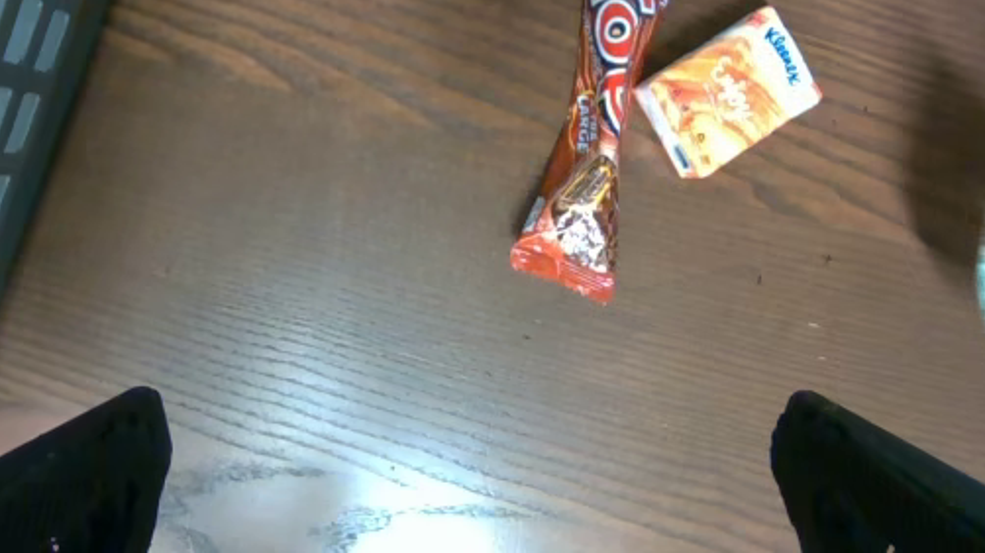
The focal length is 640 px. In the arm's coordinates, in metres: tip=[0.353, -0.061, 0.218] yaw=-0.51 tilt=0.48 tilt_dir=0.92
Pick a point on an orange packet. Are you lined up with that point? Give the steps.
Orange packet: pixel (566, 246)
Spot straight below the gripper: (434, 274)
Error right in the picture ≈ 0.061 m
Error up in the picture ≈ 0.016 m
Picture right, in the arm's axes = (cos(yaw), sin(yaw)) = (cos(-0.51), sin(-0.51)) = (0.873, -0.488)
Picture up, in the arm's axes = (-sin(yaw), cos(yaw)) = (0.488, 0.873)
Move = error right × picture right + error up × picture up = 0.061 × (0.873, -0.488) + 0.016 × (0.488, 0.873) = (0.061, -0.016) m
Target = tip + move = (0.353, -0.061) + (0.061, -0.016) = (0.414, -0.077) m
Length of the move = √(0.061² + (-0.016)²) = 0.063 m
Lined up (within 0.02 m)? 0.063 ≥ 0.02, so no
